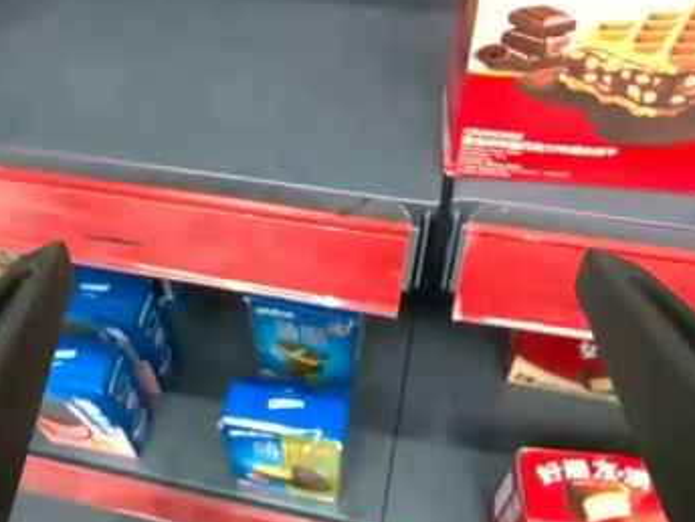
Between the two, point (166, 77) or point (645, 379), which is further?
point (166, 77)

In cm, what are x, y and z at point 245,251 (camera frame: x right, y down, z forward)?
(-4.3, -0.4, 27.3)

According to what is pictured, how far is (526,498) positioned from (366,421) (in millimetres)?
192

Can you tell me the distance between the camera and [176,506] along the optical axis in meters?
0.615

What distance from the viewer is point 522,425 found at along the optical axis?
0.667m

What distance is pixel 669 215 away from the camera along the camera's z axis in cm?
25.2

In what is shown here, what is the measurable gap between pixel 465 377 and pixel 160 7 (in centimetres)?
48.5

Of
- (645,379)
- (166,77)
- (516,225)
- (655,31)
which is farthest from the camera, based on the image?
(166,77)

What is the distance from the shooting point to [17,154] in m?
0.281

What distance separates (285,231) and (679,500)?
0.620 feet

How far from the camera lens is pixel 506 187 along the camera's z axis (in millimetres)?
262

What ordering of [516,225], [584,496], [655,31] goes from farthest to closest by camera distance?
[584,496]
[516,225]
[655,31]

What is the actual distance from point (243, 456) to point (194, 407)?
0.390ft

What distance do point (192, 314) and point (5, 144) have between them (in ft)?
1.496

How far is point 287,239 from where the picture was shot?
0.267 metres

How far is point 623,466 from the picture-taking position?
528 millimetres

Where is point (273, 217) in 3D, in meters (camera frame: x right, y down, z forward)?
(-0.030, -0.017, 0.262)

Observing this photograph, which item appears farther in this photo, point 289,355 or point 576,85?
point 289,355

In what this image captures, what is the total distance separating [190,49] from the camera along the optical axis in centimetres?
32.9

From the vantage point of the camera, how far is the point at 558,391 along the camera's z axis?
69.0 centimetres

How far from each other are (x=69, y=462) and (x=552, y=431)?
18.75 inches

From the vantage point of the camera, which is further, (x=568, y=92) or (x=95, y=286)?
(x=95, y=286)

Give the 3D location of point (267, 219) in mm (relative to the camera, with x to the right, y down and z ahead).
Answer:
(-32, -16, 263)
